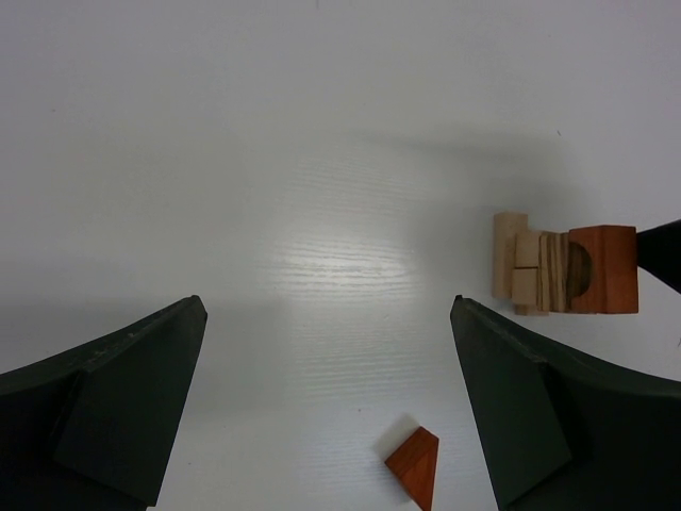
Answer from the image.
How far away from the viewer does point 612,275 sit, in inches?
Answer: 10.8 in
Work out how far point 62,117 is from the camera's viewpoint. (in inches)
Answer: 10.8 in
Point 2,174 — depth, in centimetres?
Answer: 26.3 cm
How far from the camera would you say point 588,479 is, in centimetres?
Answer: 7.0 cm
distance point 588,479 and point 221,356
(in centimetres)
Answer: 26.2 cm
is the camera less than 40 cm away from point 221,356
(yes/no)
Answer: yes
